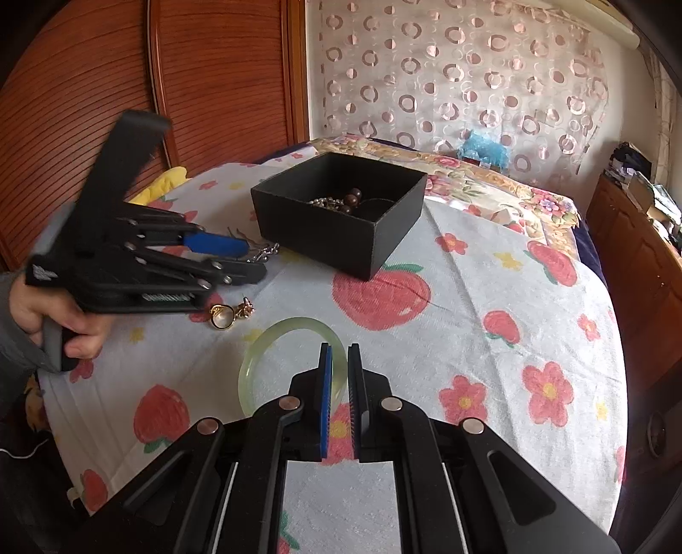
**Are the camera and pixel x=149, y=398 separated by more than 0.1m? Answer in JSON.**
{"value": true}

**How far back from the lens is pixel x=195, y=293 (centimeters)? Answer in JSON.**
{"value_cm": 12.6}

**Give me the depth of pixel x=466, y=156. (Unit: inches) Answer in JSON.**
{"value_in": 61.1}

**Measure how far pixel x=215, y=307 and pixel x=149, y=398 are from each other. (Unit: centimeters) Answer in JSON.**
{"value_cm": 8.7}

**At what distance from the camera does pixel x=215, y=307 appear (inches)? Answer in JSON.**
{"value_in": 7.2}

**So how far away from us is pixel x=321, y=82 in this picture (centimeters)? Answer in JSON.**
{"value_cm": 168.8}

